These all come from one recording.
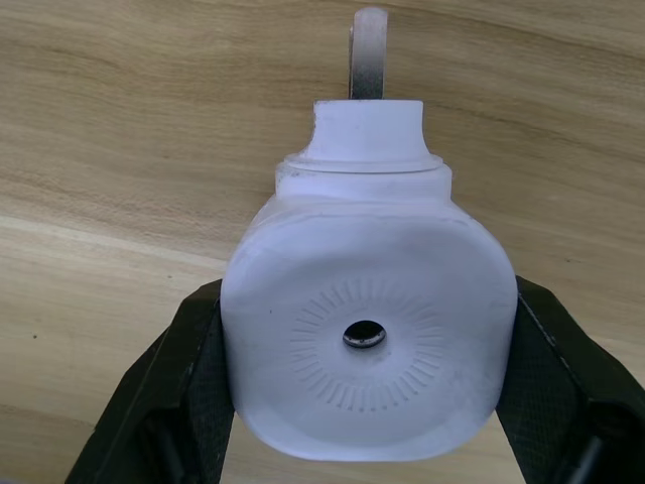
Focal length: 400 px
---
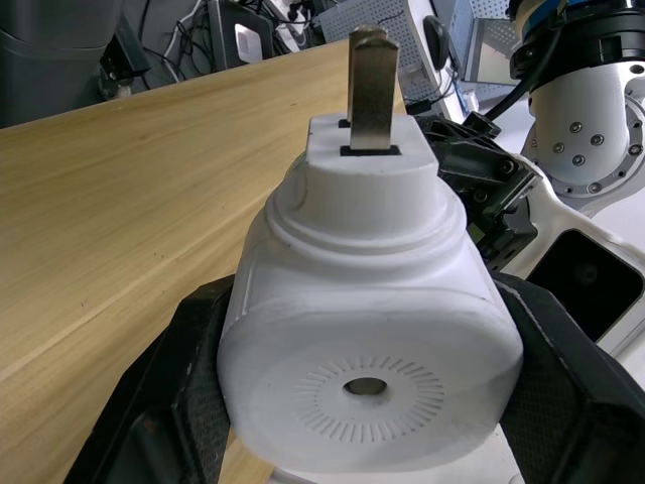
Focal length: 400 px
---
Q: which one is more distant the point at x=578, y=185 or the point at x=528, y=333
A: point at x=578, y=185
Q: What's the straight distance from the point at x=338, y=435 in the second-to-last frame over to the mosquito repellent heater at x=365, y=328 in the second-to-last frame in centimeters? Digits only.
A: 2
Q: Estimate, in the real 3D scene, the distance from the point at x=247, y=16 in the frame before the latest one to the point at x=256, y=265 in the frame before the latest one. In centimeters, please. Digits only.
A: 7
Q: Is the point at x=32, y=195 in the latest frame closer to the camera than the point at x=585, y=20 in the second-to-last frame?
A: No
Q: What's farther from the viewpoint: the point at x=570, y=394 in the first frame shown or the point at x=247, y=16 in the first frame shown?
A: point at x=247, y=16 in the first frame shown
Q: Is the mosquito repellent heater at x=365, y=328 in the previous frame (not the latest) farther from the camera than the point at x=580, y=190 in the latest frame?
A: No
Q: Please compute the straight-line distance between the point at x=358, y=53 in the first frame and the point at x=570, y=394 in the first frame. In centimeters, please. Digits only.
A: 7
